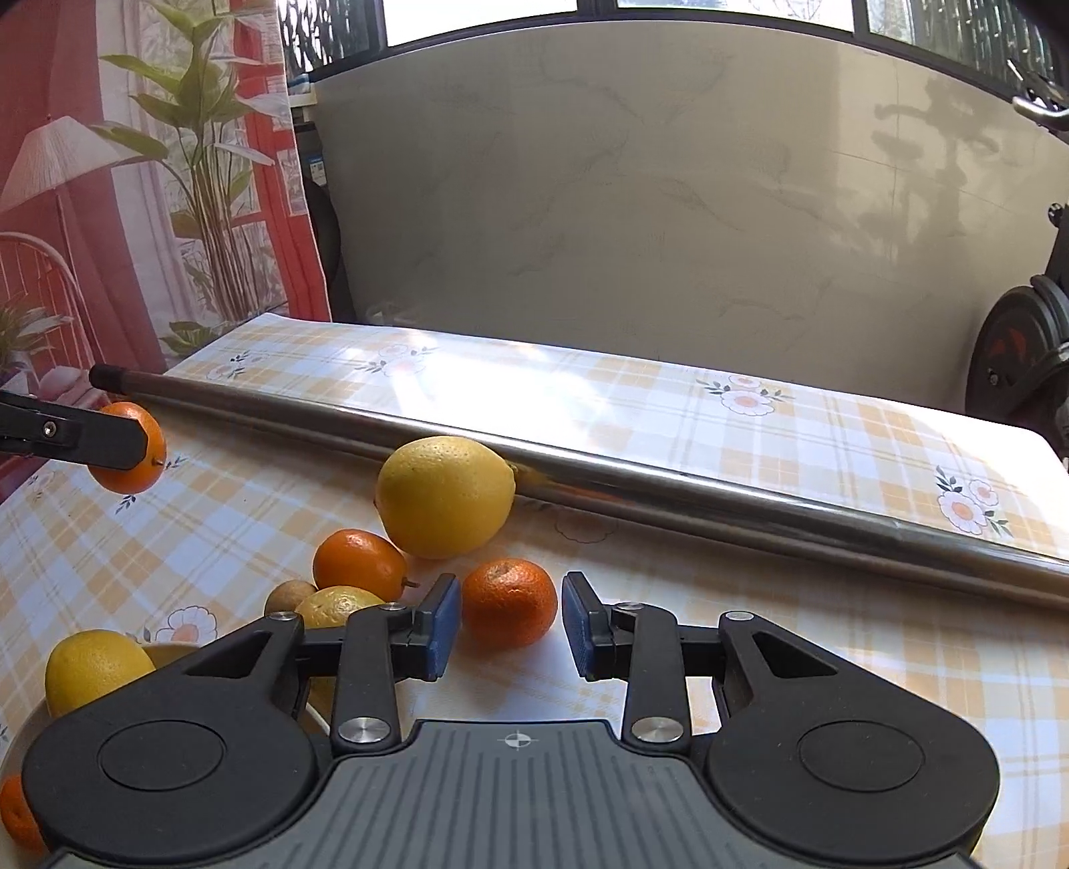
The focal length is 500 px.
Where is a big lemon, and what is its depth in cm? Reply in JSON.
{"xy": [443, 493], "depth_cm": 20.4}
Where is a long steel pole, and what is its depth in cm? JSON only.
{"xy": [707, 508], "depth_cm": 21.3}
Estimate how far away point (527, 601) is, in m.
0.176
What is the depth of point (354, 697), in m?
0.065
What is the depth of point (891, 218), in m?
0.847
